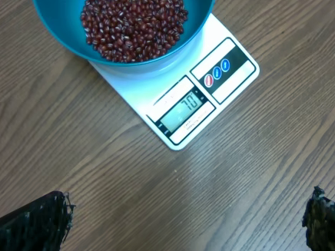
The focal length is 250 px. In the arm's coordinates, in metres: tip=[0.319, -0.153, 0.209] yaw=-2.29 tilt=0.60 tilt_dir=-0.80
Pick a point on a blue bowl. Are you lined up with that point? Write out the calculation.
Blue bowl: at (54, 10)
Where the gripper would land, going straight down: (178, 169)
Gap right in the image: about -0.124 m
Gap up in the image: about 0.153 m
Image right, in the arm's axes = (cos(yaw), sin(yaw)) = (cos(-2.29), sin(-2.29)) = (-0.659, -0.752)
Image up, in the arm's axes = (-sin(yaw), cos(yaw)) = (0.752, -0.659)
Move = gap right * image right + gap up * image up = -0.124 * (-0.659, -0.752) + 0.153 * (0.752, -0.659) = (0.197, -0.008) m
New position = tip + move = (0.319, -0.153) + (0.197, -0.008) = (0.516, -0.161) m
Distance to move = sqrt(0.197^2 + (-0.008)^2) = 0.197 m
Lined up (within 0.02 m)? 0.197 >= 0.02, so no
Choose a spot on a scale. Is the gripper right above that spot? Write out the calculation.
Scale: at (197, 87)
Where the gripper would land, going straight down: (178, 169)
Gap right in the image: about 0.019 m
Gap up in the image: about 0.099 m
Image right, in the arm's axes = (cos(yaw), sin(yaw)) = (cos(-2.29), sin(-2.29)) = (-0.659, -0.752)
Image up, in the arm's axes = (-sin(yaw), cos(yaw)) = (0.752, -0.659)
Move = gap right * image right + gap up * image up = 0.019 * (-0.659, -0.752) + 0.099 * (0.752, -0.659) = (0.062, -0.080) m
New position = tip + move = (0.319, -0.153) + (0.062, -0.080) = (0.381, -0.233) m
Distance to move = sqrt(0.062^2 + (-0.080)^2) = 0.101 m
Lined up (within 0.02 m)? 0.101 >= 0.02, so no
